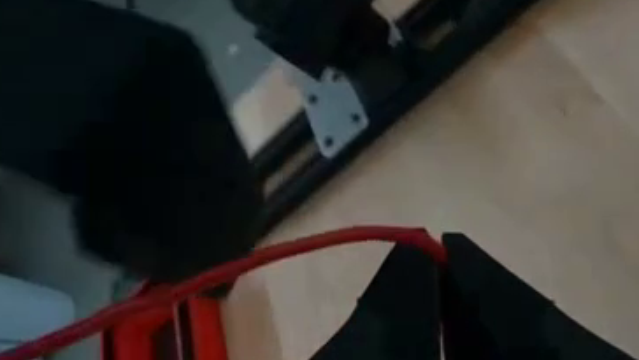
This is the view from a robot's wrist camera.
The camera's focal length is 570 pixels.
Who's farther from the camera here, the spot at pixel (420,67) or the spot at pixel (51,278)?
the spot at pixel (51,278)
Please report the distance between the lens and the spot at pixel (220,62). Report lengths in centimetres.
242.7 centimeters
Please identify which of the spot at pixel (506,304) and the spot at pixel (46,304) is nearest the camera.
the spot at pixel (506,304)
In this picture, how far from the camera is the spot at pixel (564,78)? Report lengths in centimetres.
36.0 centimeters
